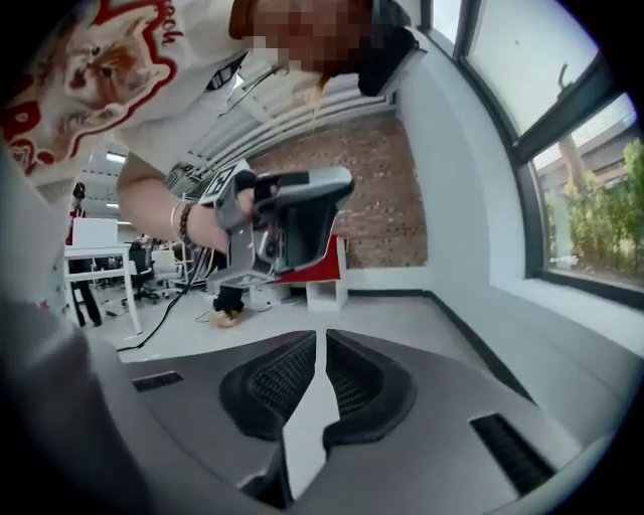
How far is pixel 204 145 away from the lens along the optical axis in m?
2.088

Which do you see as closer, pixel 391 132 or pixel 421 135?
pixel 421 135

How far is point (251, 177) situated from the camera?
0.544 feet

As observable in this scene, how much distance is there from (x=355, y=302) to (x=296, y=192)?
1.623 metres

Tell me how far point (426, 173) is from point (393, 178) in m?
0.448

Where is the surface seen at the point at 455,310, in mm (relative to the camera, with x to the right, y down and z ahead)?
(1027, 447, 909)

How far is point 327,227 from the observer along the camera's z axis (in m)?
0.184

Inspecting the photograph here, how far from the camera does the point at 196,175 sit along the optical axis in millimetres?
2584

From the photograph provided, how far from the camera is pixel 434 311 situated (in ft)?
3.632

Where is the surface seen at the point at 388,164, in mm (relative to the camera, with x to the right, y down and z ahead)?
(833, -1077, 1643)

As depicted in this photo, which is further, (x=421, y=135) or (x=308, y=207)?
(x=421, y=135)

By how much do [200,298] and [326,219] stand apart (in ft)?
9.250

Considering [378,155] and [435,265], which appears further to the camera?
[378,155]

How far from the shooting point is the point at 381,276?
1714 mm

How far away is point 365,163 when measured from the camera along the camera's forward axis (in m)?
1.748

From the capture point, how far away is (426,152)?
3.547ft

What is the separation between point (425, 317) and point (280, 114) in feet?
10.274
